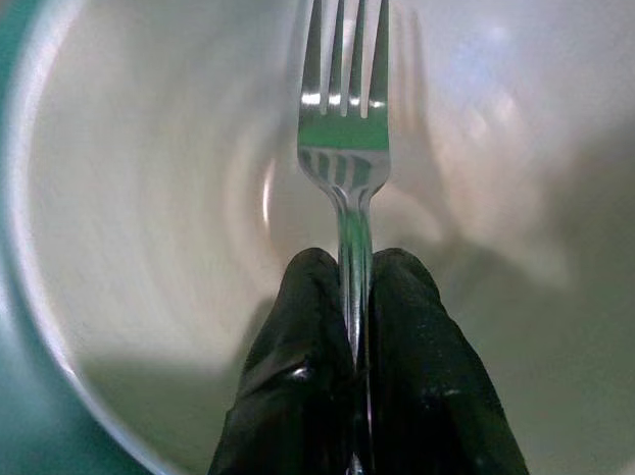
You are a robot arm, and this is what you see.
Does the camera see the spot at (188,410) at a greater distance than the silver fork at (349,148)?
No.
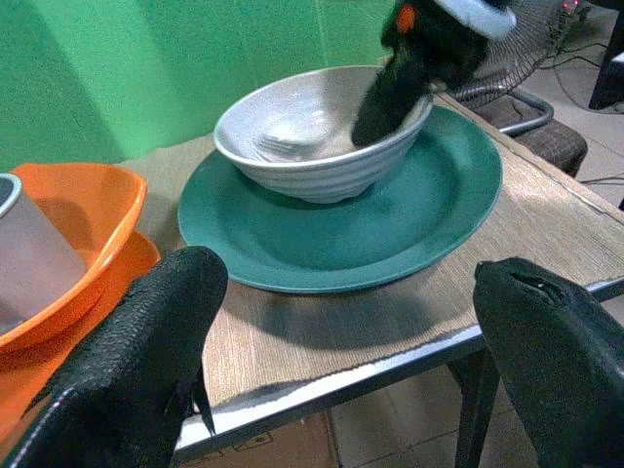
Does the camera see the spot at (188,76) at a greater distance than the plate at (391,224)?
Yes.
